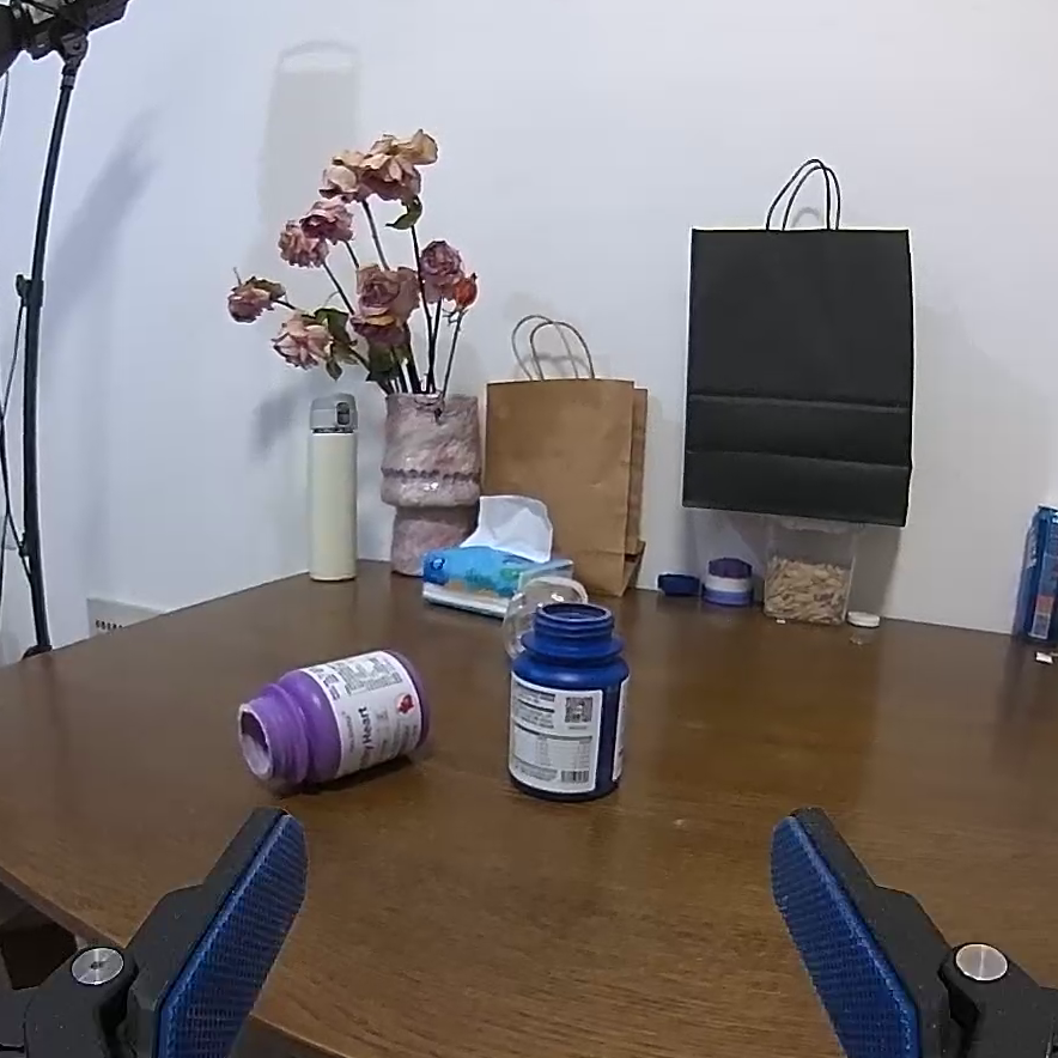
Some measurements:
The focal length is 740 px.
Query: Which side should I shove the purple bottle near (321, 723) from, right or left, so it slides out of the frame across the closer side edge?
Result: right
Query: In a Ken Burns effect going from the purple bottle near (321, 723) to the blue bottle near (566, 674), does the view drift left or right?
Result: right
